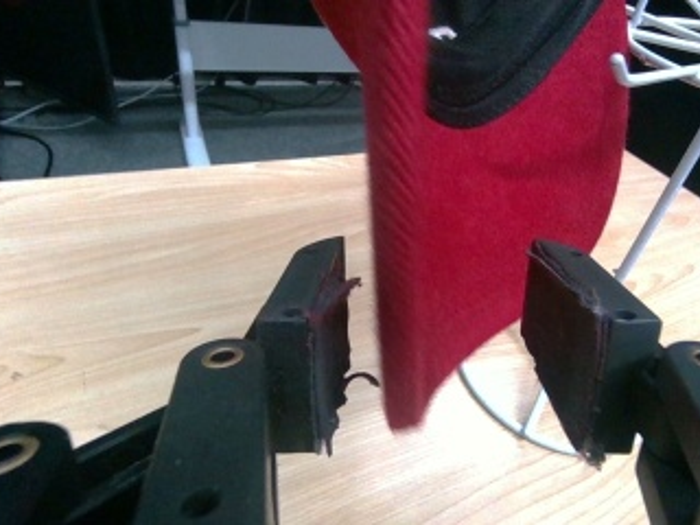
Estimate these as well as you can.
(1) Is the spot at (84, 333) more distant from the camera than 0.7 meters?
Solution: No.
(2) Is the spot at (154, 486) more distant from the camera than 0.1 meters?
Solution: No.
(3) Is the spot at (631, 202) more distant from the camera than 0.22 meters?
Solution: Yes.
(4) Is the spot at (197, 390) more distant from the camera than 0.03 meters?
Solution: Yes.
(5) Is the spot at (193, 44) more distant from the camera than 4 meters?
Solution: No.
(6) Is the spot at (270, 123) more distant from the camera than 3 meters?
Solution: No.
